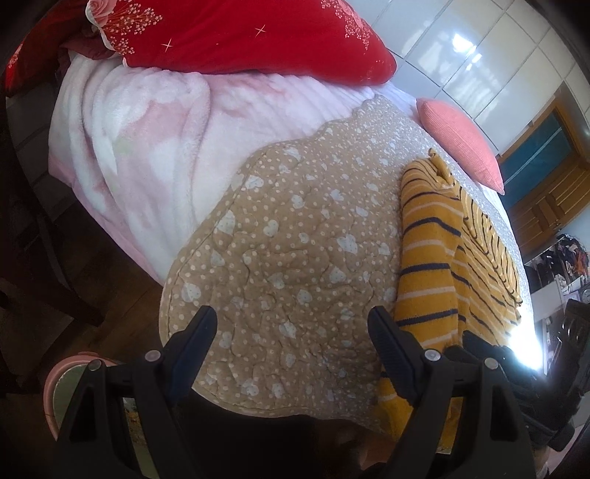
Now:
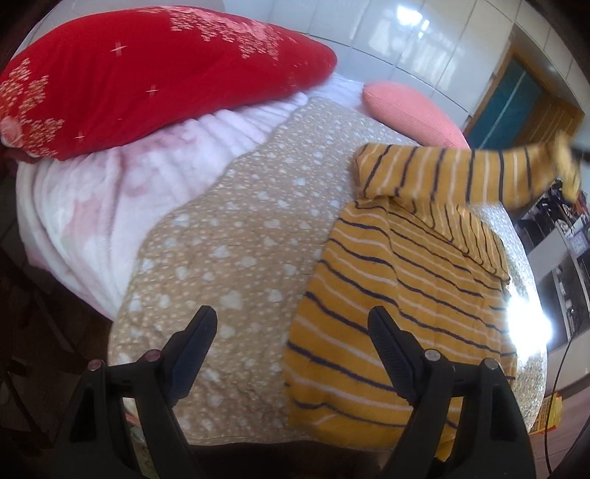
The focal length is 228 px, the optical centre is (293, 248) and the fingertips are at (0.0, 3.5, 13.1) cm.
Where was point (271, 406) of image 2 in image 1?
[332, 374]
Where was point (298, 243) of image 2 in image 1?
[393, 211]
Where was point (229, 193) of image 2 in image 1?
[332, 147]
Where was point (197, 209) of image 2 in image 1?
[306, 149]
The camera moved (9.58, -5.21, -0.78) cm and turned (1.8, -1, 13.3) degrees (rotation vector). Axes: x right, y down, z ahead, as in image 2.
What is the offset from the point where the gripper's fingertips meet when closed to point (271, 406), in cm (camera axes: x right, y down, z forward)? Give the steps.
Same point in image 1: (332, 374)
Lens distortion: too large to triangulate
Depth ≈ 20.4 cm
Right of the camera ≈ -2.3 cm
Down from the camera ≈ 17.3 cm
Offset = (right, down, depth) − fingertips = (-2.3, 17.3, 20.4) − (0.0, 3.5, 13.1) = (-2.3, 13.8, 7.3) cm
Between the fingers? no
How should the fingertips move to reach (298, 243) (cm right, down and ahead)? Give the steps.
Same point in image 1: (393, 211)
Lens distortion: too large to triangulate
Depth ≈ 23.5 cm
Right of the camera = (x − centre x) × depth ÷ focal length = (298 − 293) × 23.5 ÷ 228 = 0.5 cm
Down from the camera = (y − centre y) × depth ÷ focal length = (243 − 248) × 23.5 ÷ 228 = -0.5 cm
Offset = (right, down, depth) − fingertips = (0.5, -0.5, 23.5) − (0.0, 3.5, 13.1) = (0.5, -4.0, 10.4) cm
Between the fingers? no
